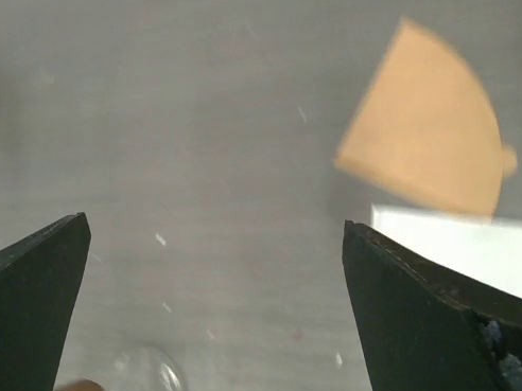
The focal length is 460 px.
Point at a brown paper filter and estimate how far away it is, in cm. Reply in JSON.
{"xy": [420, 145], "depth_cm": 32.7}
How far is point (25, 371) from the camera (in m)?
0.105
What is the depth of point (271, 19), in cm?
38.6
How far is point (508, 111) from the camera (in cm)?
30.4
